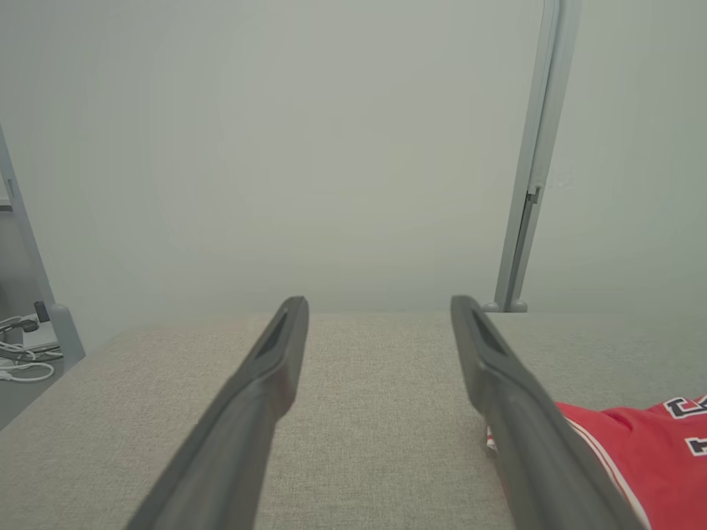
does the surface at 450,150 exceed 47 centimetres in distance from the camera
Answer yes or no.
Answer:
Yes.
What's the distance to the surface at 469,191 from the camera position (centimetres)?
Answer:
72.8 centimetres.
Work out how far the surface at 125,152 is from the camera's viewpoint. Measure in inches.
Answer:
27.6 inches.
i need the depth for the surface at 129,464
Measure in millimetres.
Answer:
276 millimetres.
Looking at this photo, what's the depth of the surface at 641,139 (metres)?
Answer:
0.685 metres.
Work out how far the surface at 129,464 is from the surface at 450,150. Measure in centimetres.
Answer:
67.6 centimetres.
